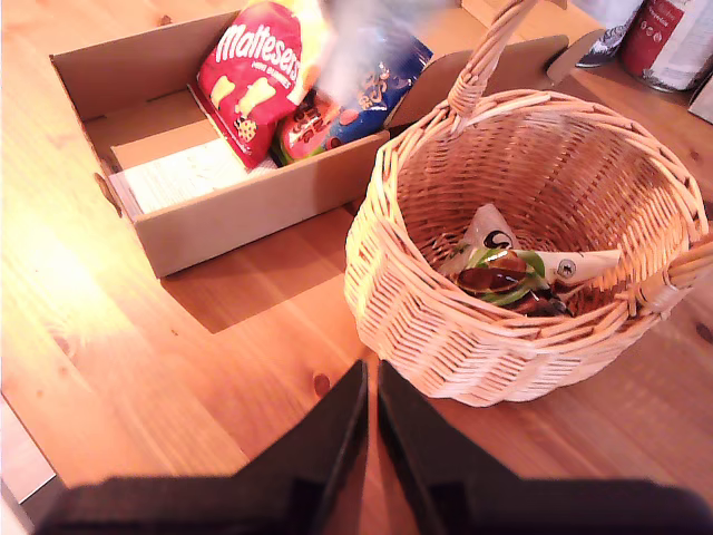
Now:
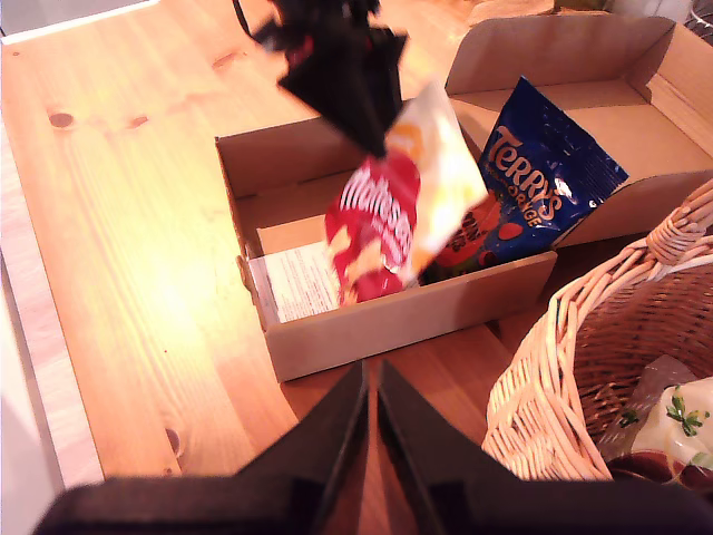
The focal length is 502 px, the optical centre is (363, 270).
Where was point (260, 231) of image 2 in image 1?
[114, 148]
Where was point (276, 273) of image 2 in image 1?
[138, 185]
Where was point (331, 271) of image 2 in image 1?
[194, 176]
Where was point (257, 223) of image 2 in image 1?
[111, 141]
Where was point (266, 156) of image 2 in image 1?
[108, 73]
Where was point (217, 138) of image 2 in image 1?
[52, 56]
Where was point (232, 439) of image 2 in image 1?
[122, 334]
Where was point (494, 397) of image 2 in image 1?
[347, 245]
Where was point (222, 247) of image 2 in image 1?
[77, 171]
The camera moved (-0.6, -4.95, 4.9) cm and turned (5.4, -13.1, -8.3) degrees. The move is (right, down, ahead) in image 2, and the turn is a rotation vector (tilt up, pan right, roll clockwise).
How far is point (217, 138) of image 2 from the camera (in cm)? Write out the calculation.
Same point in image 1: (52, 56)
Lens distortion: small
Corrected for the turn = (52, 56) rotated by (-5.4, 13.1, 8.3) degrees = (226, 98)
Disparity in y = 98 - 138 = -40 px
Pixels from centre = 98 - 270 = -172 px
Depth = (focal length · move down - pixels from centre · move ahead) / disparity = (502 · (-4.95) - (-172) · 4.9) / (-40) = (-2484.9 - (-842.8)) / (-40) = -1642.1 / (-40) = 41.1 cm
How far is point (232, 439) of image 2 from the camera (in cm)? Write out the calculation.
Same point in image 1: (122, 334)
Lens distortion: small
Corrected for the turn = (122, 334) rotated by (-5.4, 13.1, 8.3) degrees = (240, 350)
Disparity in y = 350 - 439 = -89 px
Pixels from centre = 350 - 270 = 80 px
Depth = (focal length · move down - pixels from centre · move ahead) / disparity = (502 · (-4.95) - 80 · 4.9) / (-89) = (-2484.9 - 392) / (-89) = -2876.9 / (-89) = 32.3 cm
